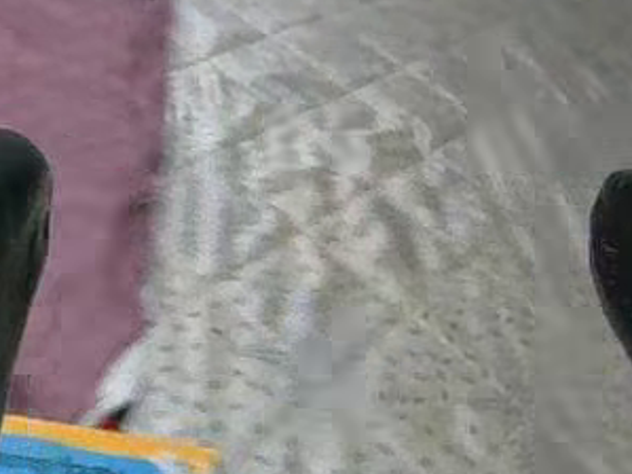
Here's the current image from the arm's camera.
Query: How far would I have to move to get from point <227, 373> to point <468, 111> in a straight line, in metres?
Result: 0.430 m
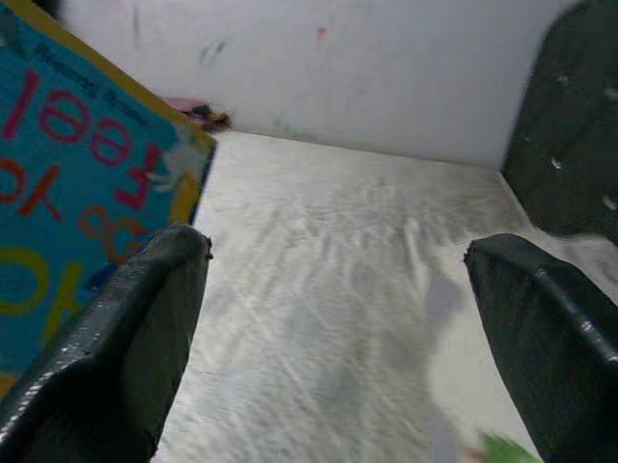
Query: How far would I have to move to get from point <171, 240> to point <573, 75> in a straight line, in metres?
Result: 1.153 m
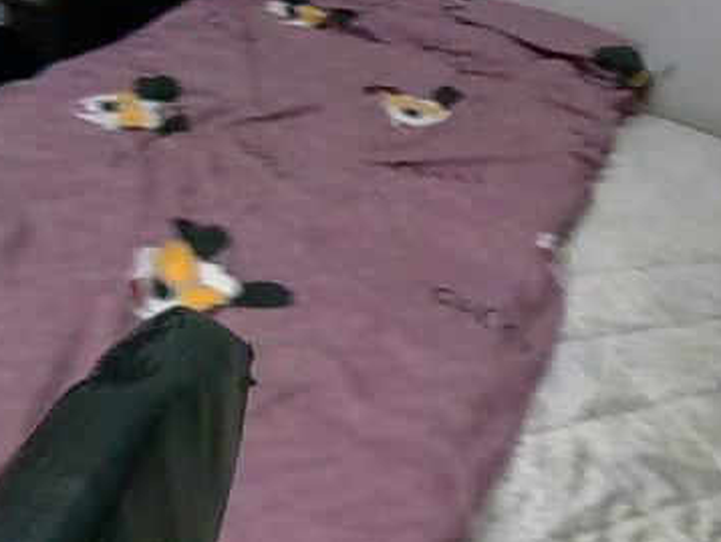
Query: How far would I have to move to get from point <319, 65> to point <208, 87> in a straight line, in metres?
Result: 0.160 m
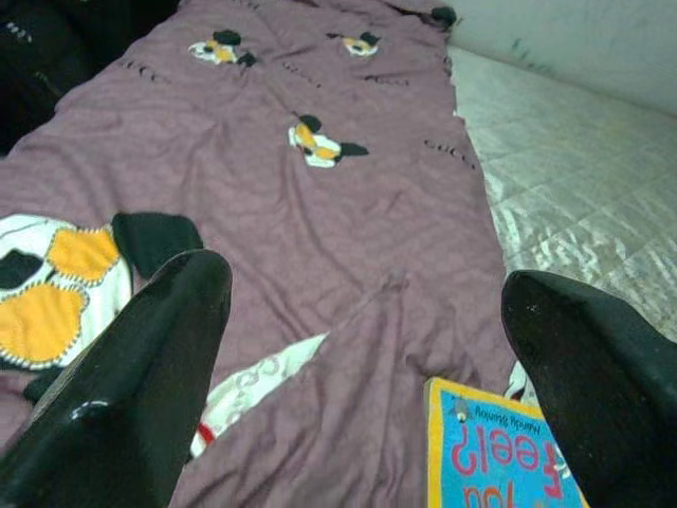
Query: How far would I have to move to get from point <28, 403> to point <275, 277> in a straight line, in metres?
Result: 0.222 m
